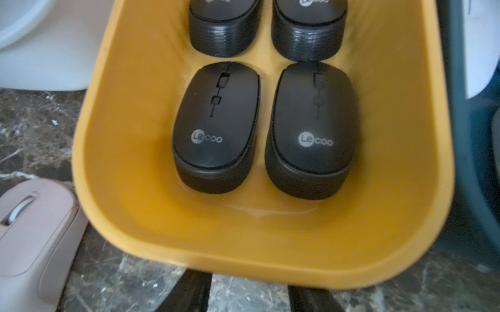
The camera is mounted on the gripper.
The tool-frame vertical offset from the gripper line to the black mouse seen at (311, 145) comes out to 4.5 cm up.
The camera sees the black mouse seen at (311, 145) at a depth of 10.7 cm.
For alignment with the black mouse seen at (311, 145), the direction of travel is right.
